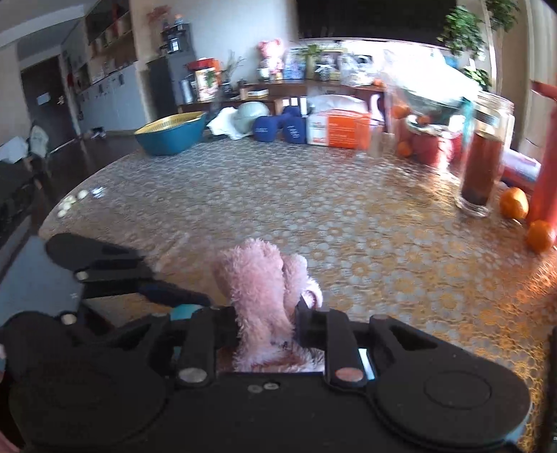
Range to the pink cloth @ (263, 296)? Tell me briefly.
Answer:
102 mm, roughly.
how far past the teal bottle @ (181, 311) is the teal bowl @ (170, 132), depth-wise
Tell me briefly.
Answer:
Roughly 388 mm farther from the camera.
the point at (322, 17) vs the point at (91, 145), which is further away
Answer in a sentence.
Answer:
It would be the point at (91, 145).
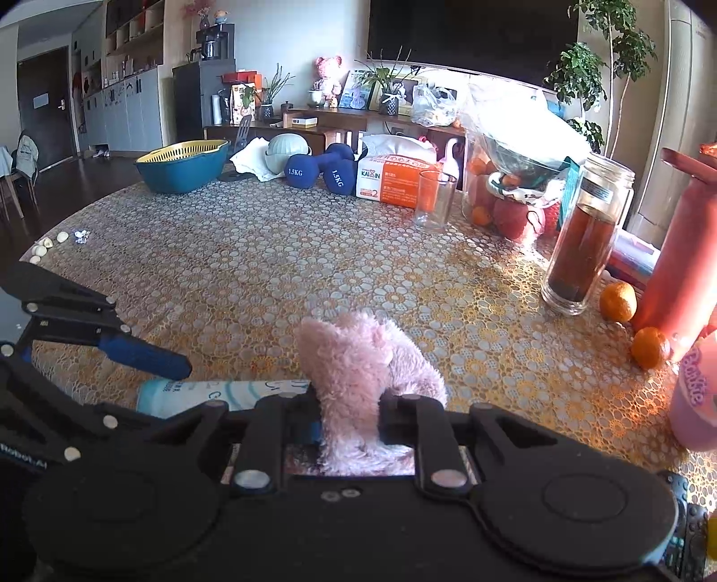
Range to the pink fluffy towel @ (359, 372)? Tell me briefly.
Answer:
104 mm, roughly.
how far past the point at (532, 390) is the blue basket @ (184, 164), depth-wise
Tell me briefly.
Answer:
Roughly 258 mm farther from the camera.
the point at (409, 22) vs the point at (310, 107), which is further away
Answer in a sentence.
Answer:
It would be the point at (310, 107).
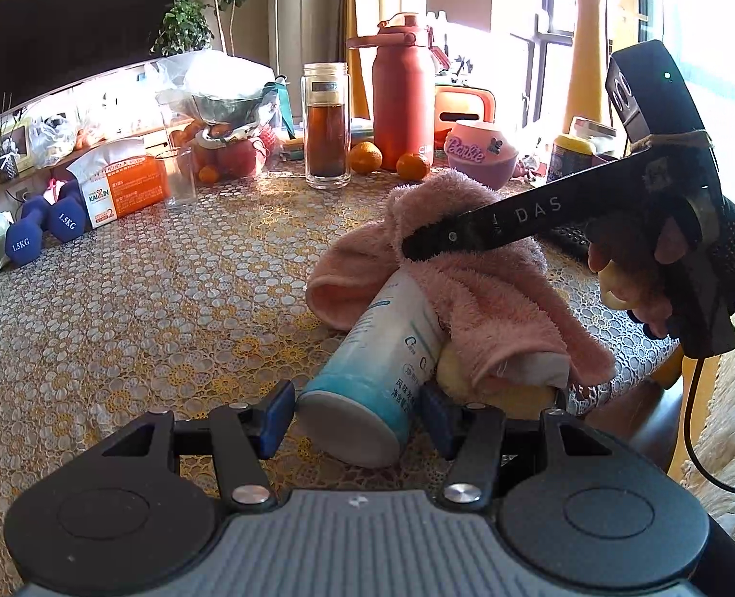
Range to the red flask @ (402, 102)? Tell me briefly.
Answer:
486 mm, roughly.
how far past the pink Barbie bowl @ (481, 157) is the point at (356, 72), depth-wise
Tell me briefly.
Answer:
Roughly 946 mm farther from the camera.
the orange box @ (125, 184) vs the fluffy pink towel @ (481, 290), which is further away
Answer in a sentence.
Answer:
It would be the orange box.
